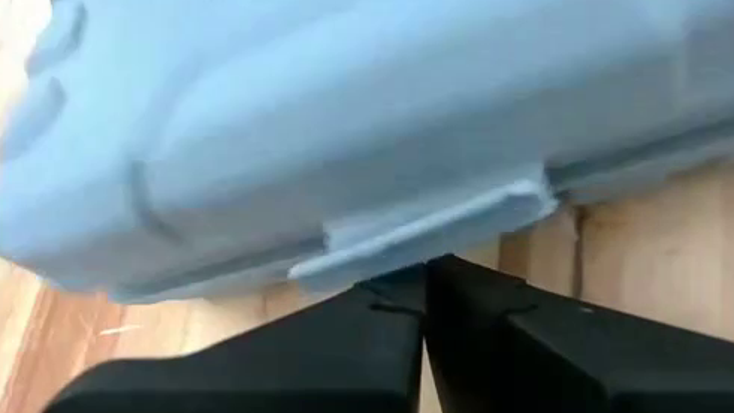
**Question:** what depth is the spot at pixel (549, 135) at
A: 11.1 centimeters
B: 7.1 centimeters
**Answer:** B

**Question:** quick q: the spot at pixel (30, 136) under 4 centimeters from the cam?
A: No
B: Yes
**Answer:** A

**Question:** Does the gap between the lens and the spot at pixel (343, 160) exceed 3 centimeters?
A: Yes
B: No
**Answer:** A

